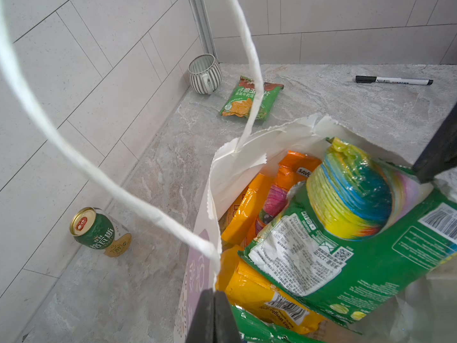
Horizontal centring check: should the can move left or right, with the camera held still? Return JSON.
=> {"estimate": "right"}
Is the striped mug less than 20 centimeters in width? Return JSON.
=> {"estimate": true}
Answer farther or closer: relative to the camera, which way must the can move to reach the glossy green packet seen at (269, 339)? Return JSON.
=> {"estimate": "closer"}
